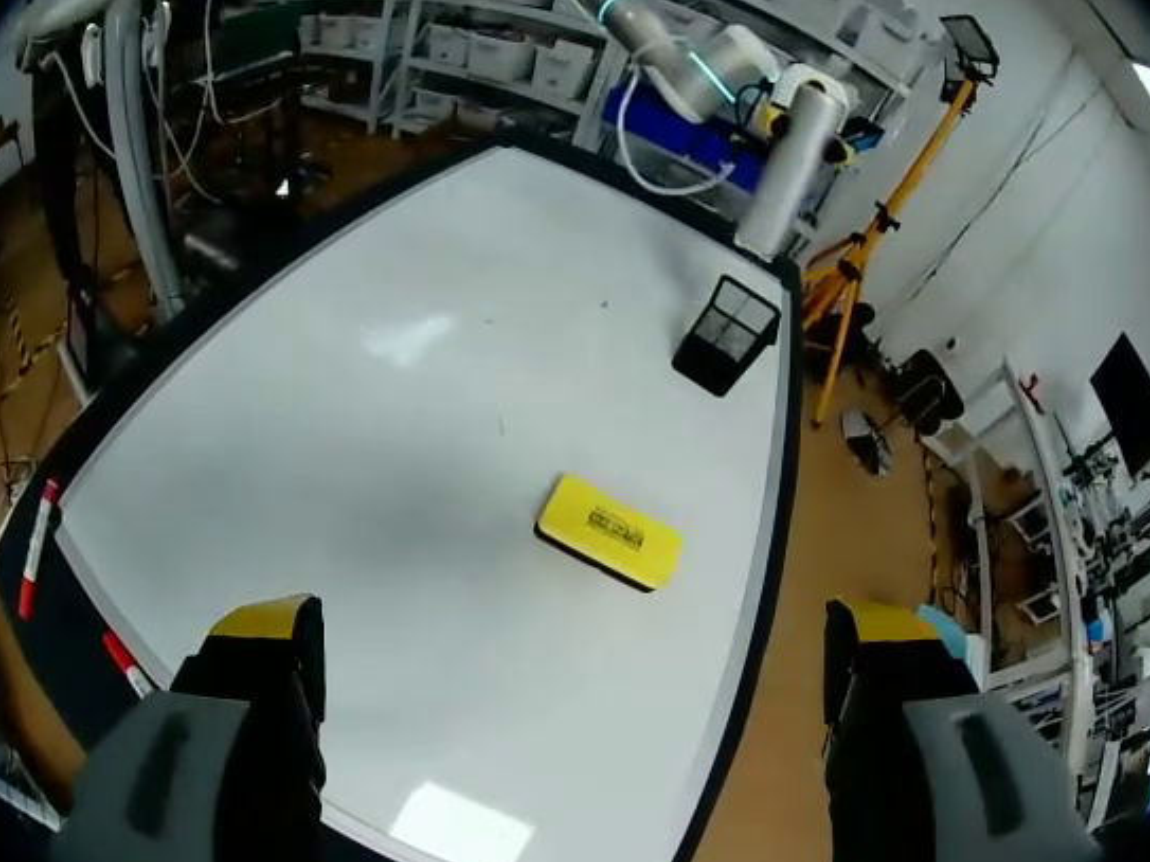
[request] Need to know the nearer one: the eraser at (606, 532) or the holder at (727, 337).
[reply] the eraser
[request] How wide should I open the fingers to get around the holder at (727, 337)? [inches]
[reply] 2.9 in
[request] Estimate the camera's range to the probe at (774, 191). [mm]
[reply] 347 mm
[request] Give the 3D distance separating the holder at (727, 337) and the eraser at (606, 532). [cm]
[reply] 23.9 cm
